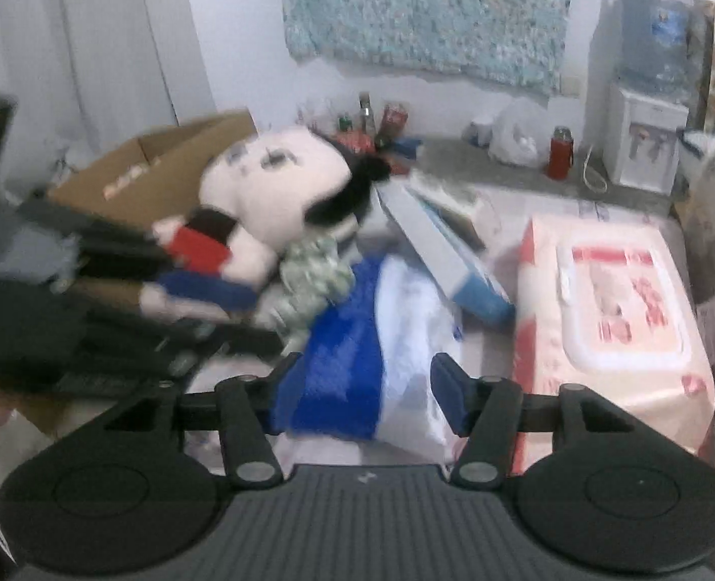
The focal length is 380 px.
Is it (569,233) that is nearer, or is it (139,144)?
(569,233)

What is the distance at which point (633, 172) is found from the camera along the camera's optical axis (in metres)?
1.128

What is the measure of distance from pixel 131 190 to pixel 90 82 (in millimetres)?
1421

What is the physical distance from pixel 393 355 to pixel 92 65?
1.656 meters

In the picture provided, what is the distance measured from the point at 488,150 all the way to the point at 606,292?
4.663ft

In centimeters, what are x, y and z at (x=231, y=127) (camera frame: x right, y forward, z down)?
(-12.7, 34.3, -16.2)

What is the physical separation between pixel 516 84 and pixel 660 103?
0.624 meters

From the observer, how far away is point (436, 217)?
282 mm

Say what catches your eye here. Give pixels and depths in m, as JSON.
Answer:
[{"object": "red-and-white wipes pack", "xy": [614, 317], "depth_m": 0.187}, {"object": "cardboard box", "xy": [160, 164], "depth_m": 0.284}, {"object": "doll", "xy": [280, 184], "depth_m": 0.269}, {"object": "blue-and-white pack", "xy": [362, 357], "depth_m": 0.217}]

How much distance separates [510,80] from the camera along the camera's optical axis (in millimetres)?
1316

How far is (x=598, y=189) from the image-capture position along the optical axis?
1.167 metres

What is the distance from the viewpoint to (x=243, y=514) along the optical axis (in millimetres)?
50

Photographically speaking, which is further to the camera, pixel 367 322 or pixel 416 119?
pixel 416 119

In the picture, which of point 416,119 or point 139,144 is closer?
point 139,144

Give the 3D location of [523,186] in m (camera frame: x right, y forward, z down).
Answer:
(0.596, 1.244, -0.372)

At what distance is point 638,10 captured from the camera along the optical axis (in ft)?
2.460

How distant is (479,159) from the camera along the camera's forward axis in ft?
4.697

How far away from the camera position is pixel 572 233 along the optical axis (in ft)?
0.816
